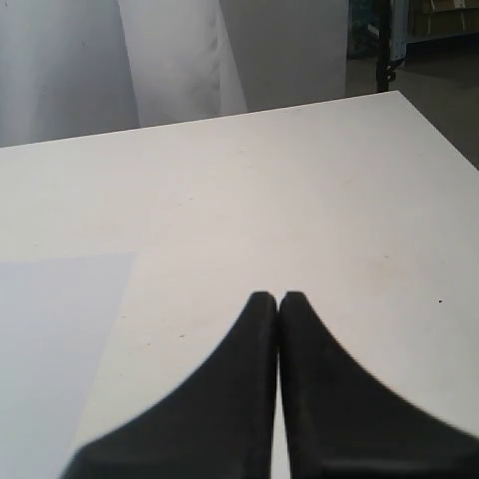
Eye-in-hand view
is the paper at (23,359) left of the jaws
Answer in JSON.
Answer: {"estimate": true}
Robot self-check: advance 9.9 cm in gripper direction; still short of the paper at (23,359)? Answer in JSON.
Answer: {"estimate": true}
